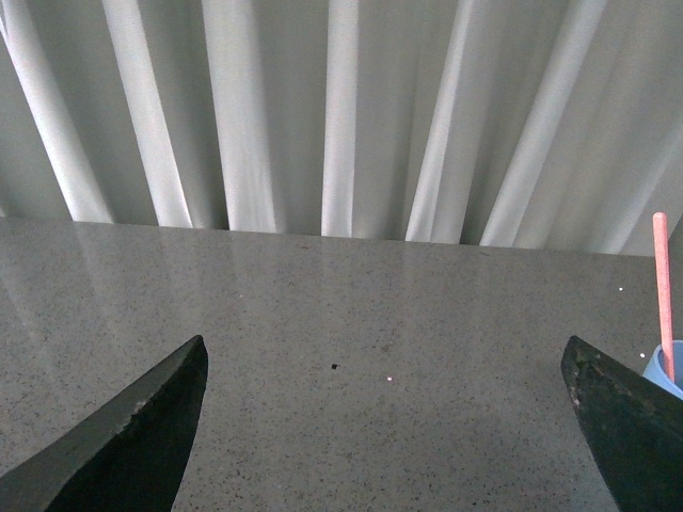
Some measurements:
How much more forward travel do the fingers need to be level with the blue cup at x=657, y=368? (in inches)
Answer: 6.5
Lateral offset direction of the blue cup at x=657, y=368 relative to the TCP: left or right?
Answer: right
